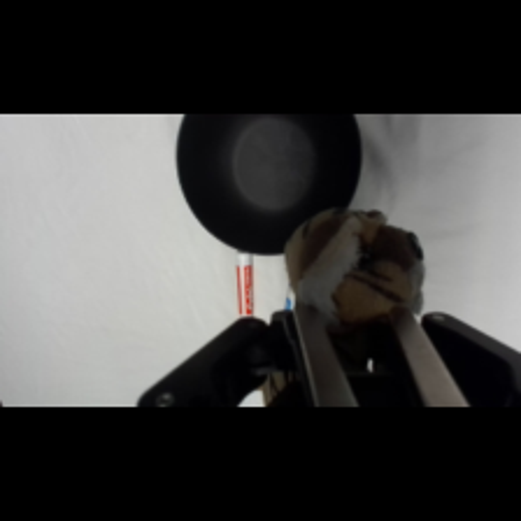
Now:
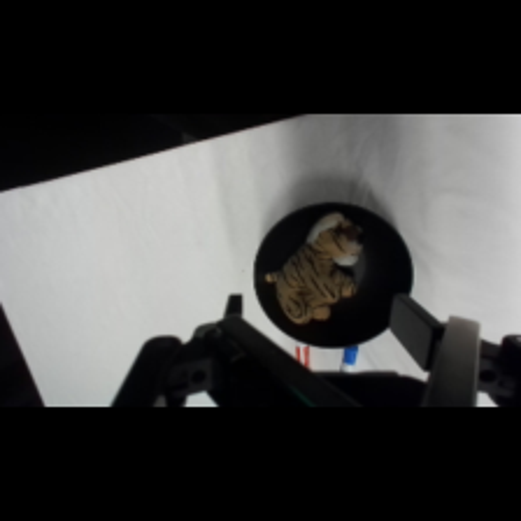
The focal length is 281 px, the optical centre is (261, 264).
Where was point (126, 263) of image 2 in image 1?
[51, 163]
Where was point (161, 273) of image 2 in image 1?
[90, 175]
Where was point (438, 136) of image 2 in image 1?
out of view
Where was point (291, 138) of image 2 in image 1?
out of view
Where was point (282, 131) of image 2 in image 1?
out of view
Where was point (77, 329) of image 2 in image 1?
[2, 243]
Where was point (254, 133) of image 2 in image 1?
out of view
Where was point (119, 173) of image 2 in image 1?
out of view
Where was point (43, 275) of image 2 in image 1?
out of view
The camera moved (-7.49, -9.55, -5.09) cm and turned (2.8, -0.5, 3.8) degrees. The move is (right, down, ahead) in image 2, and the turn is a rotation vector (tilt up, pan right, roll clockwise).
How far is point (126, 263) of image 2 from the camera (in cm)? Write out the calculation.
In image 1: (51, 163)
Lens distortion: small
Corrected for the turn = (51, 163) rotated by (-2.8, 0.5, -3.8) degrees = (52, 192)
Disparity in x = 52 - 126 = -74 px
Pixels from centre = 52 - 261 = -209 px
Depth = (focal length × move right - pixels from centre × move ahead) / disparity = (281 × (-7.49) - (-209) × (-5.09)) / (-74) = (-2104.69 - 1063.81) / (-74) = -3168.5 / (-74) = 42.8 cm
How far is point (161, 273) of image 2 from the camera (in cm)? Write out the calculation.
In image 1: (90, 175)
Lens distortion: small
Corrected for the turn = (90, 175) rotated by (-2.8, 0.5, -3.8) degrees = (91, 201)
Disparity in y = 201 - 273 = -72 px
Pixels from centre = 201 - 264 = -63 px
Depth = (focal length × move down - pixels from centre × move ahead) / disparity = (281 × (-9.55) - (-63) × (-5.09)) / (-72) = (-2683.55 - 320.67) / (-72) = -3004.22 / (-72) = 41.7 cm
